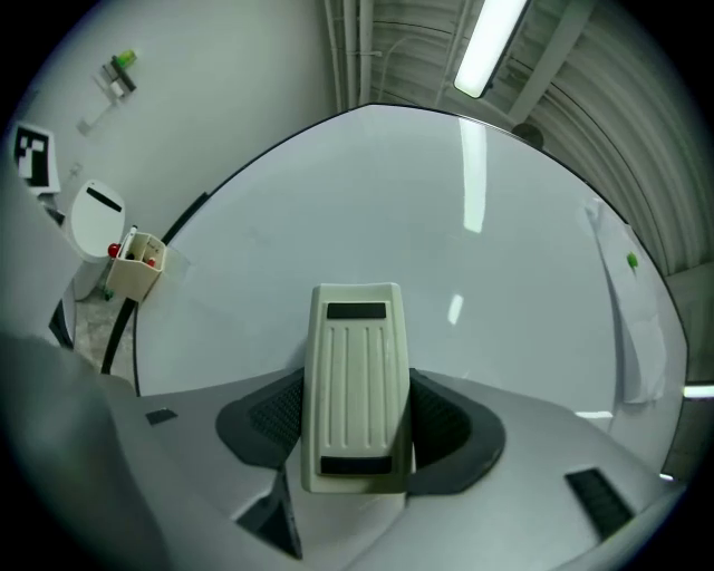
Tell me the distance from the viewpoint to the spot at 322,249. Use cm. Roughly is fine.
16 centimetres
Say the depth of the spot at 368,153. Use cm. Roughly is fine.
23 centimetres
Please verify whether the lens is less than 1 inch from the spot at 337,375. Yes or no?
no
